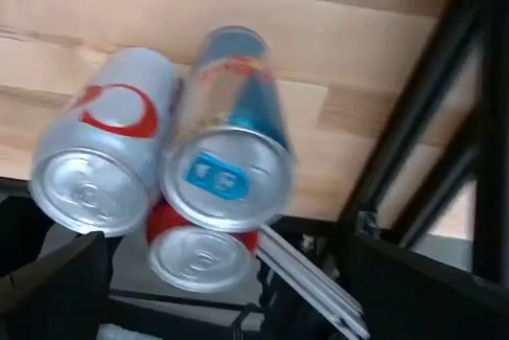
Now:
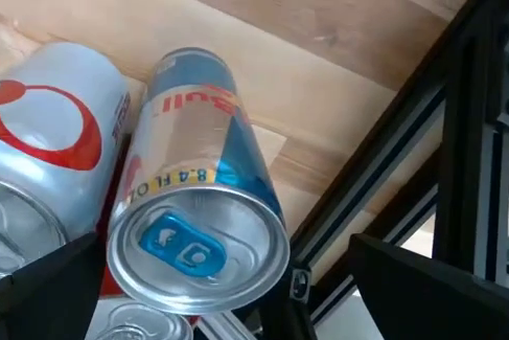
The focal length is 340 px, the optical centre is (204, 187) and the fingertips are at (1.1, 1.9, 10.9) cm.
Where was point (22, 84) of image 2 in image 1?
[99, 86]
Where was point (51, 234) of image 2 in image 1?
[134, 185]
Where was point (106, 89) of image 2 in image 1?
[158, 77]
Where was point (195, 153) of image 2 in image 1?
[217, 107]
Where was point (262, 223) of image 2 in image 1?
[272, 151]
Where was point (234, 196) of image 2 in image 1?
[244, 133]
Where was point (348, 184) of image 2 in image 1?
[400, 120]
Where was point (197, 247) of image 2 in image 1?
[226, 176]
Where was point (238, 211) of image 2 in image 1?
[252, 145]
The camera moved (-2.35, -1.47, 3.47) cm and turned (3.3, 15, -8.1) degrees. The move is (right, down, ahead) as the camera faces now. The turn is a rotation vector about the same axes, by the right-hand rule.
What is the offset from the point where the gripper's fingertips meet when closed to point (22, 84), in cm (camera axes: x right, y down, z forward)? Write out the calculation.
Same point in image 1: (99, 86)
Lens distortion: small, but the shift is too small to rely on once the turn is undone
Estimated depth ≈ 12.4 cm
Right of the camera = (x - centre x) · depth / focal length = (22 - 204) · 12.4 / 340 = -6.6 cm
Down from the camera = (y - centre y) · depth / focal length = (84 - 187) · 12.4 / 340 = -3.8 cm
From the fingertips = (right, down, depth) - fingertips = (-6.6, -3.8, 12.4) - (1.1, 1.9, 10.9) = (-7.7, -5.7, 1.5) cm
Between the fingers? no
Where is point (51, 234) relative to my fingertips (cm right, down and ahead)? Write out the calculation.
Same point in image 1: (134, 185)
Lens distortion: small
Without the rotation = (134, 185) rotated by (-3.3, -15, 8.1) degrees = (33, 188)
Parallax in y = 188 - 234 = -46 px
Pixels from centre = 188 - 187 = 1 px
Depth = (focal length · move down - pixels from centre · move ahead) / parallax = (340 · (-1.47) - 1 · 3.47) / (-46) = (-499.8 - 3.47) / (-46) = -503.27 / (-46) = 10.9 cm
Right of the camera = (x - centre x) · depth / focal length = (51 - 204) · 10.9 / 340 = -4.9 cm
Down from the camera = (y - centre y) · depth / focal length = (234 - 187) · 10.9 / 340 = 1.5 cm
From the fingertips = (right, down, depth) - fingertips = (-4.9, 1.5, 10.9) - (1.1, 1.9, 10.9) = (-6.0, -0.4, 0.0) cm
Between the fingers? no
